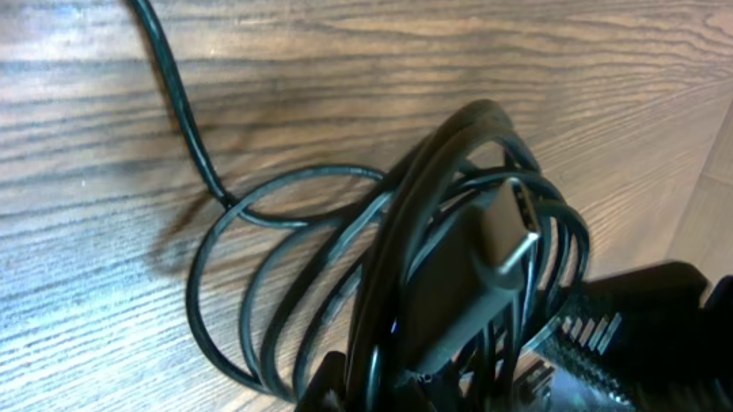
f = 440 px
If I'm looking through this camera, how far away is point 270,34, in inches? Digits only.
6.1
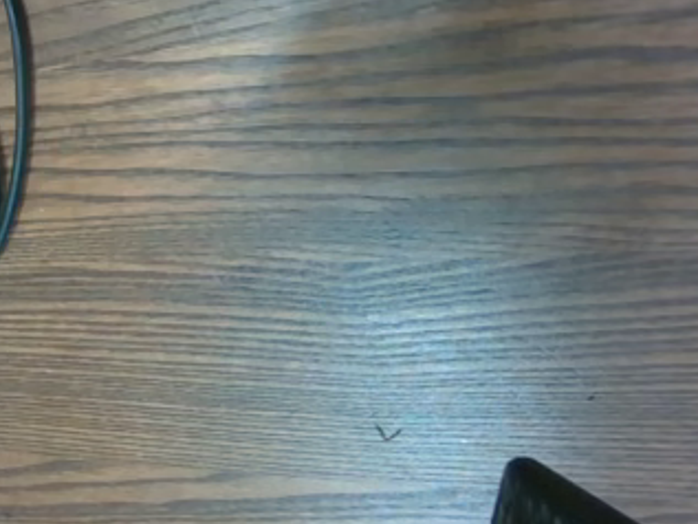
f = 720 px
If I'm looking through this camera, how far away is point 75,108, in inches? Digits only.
8.6
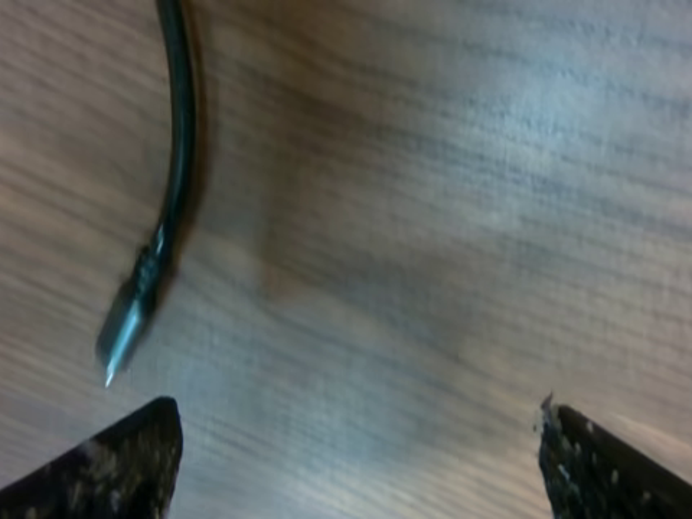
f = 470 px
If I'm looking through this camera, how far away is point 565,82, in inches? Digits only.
4.2
